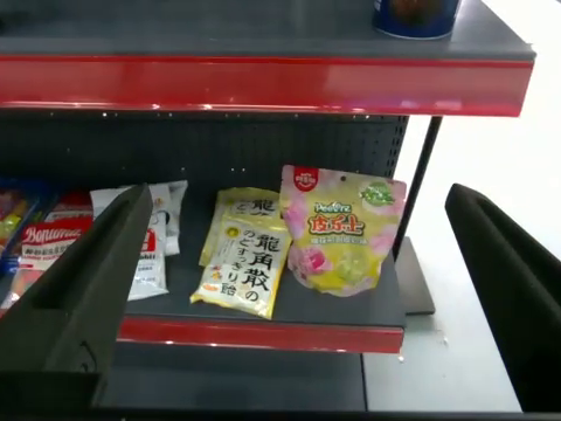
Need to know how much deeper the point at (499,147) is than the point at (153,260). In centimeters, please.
111 centimeters
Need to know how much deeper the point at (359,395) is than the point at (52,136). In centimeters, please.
22 centimeters
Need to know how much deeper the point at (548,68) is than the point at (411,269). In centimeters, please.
93 centimeters
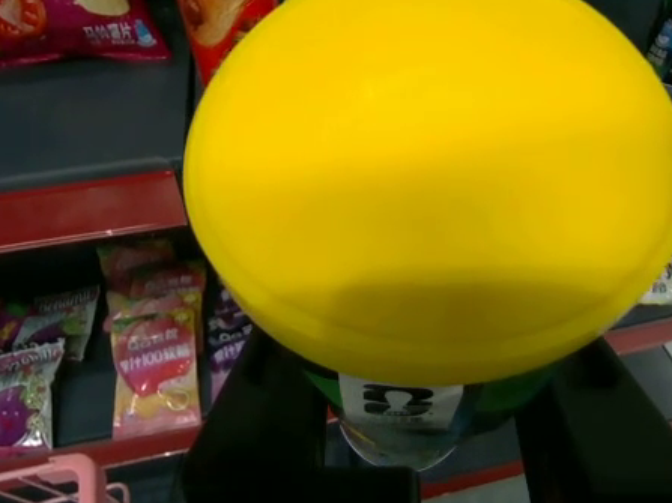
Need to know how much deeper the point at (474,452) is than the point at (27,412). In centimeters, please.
32 centimeters
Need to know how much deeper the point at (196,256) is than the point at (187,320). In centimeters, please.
11 centimeters
